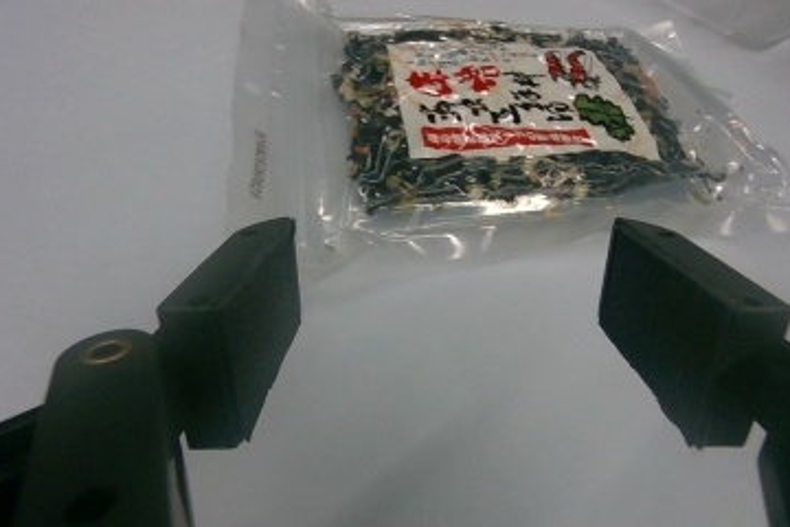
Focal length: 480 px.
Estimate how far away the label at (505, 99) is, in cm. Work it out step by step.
Actual size ≈ 11.8 cm
Opposite edges: (399, 99), (630, 101)
Size in pixels = √((630 − 399)² + (101 − 99)²) = 231 px
Distance = focal length × actual size / size in pixels = 480 × 11.8 / 231 = 24.5 cm
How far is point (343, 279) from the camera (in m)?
0.180
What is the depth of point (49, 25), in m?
0.266
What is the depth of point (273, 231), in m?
0.096
